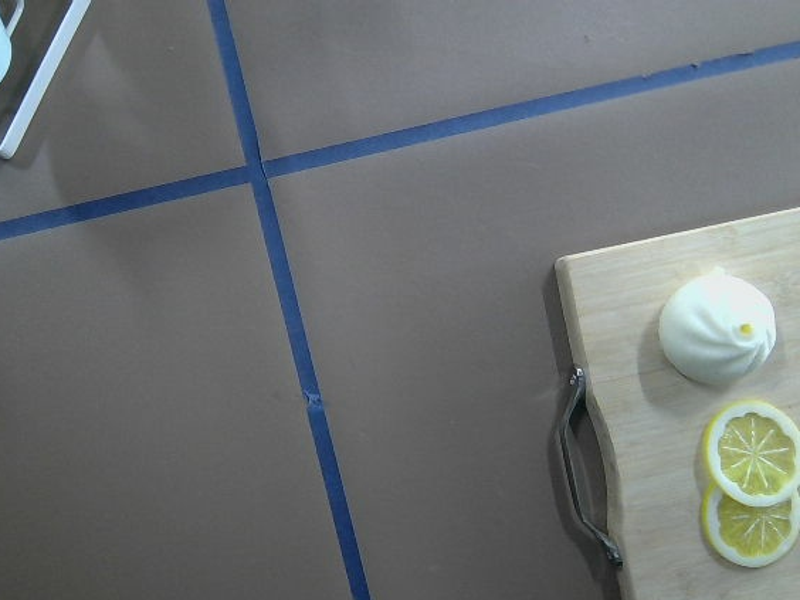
* **the white bun @ [718, 326] real width (centimeters):** 5.9
* **measured depth of the white bun @ [718, 326] (centimeters):** 34.0
